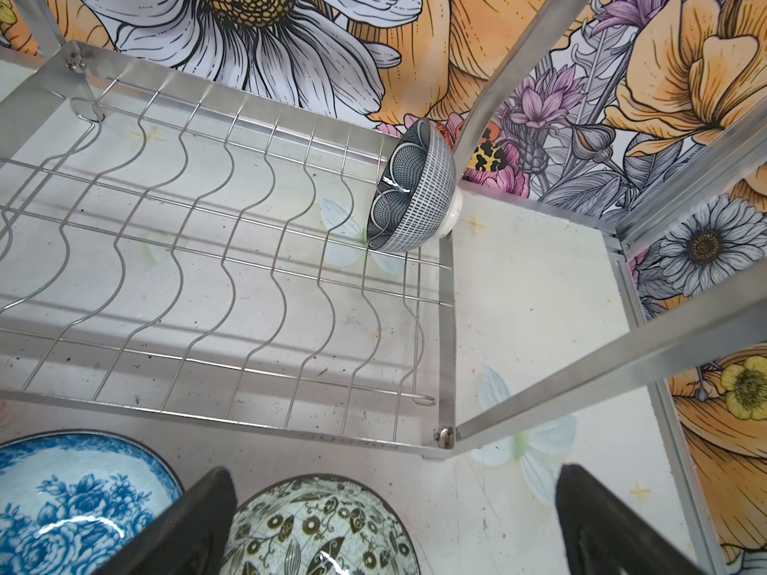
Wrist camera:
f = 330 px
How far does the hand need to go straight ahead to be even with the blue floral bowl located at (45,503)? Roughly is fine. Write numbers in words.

Five centimetres

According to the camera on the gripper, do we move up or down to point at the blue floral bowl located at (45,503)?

Down

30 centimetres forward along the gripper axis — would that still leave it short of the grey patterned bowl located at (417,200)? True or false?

False

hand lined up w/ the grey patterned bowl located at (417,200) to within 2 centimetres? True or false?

False

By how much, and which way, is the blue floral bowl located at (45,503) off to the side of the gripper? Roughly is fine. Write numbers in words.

Eighteen centimetres to the left

